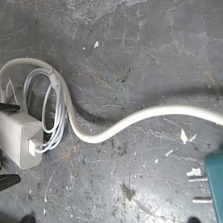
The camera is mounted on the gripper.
(1) Can you tell me whether pixel (207,41) or pixel (135,56) is closer to the camera? Format: JSON
Solution: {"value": "pixel (207,41)"}
(2) Please report the distance between the lens and pixel (133,95). Give it in centimetres. Format: JSON
Solution: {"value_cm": 22}
(3) What's the depth to pixel (132,31), in centimetres? Format: JSON
Solution: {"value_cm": 22}
(4) What's the distance between pixel (174,210) and pixel (133,95), in centimetres? Format: JSON
Solution: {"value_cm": 9}
(5) Pixel (28,184) or pixel (150,118), farther from camera? Format: JSON
Solution: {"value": "pixel (28,184)"}
